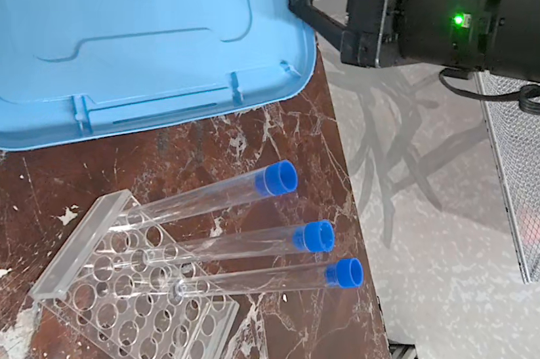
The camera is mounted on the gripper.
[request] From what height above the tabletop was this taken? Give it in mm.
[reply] 295 mm.
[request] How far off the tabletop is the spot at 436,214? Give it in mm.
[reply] 82 mm.
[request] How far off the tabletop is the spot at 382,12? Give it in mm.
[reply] 202 mm.
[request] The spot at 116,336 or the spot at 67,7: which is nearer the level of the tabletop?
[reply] The spot at 116,336.
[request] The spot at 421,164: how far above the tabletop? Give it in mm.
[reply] 77 mm.
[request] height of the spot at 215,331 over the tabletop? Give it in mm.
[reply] 35 mm.
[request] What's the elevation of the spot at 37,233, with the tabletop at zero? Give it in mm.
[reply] 0 mm.
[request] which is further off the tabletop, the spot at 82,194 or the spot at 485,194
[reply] The spot at 485,194.
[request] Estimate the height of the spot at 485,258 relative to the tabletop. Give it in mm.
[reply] 134 mm.
